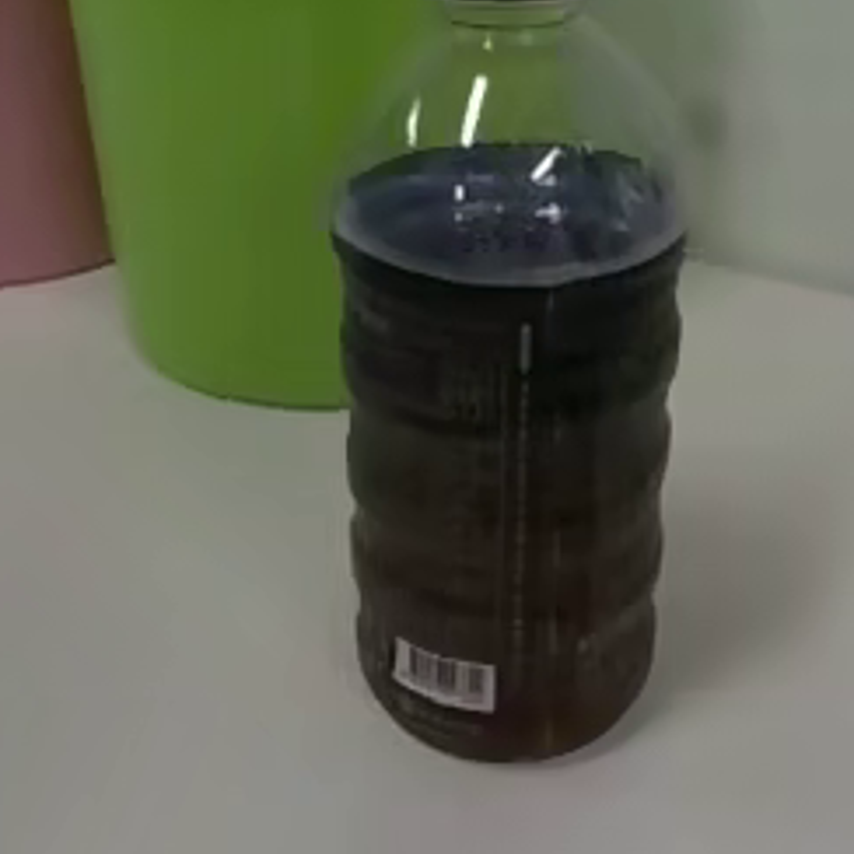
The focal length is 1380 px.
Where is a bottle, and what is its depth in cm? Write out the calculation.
Location: (505, 320)
Edge pixels: (341, 302), (677, 302)
Size in the image = 677 - 341 = 336 px
Physical size ≈ 6.3 cm
Distance from the camera = focal length * physical size / size in the image = 1380 * 6.3 / 336 = 25.9 cm
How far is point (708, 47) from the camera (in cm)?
47.6
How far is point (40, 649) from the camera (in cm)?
34.6
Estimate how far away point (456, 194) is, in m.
0.24
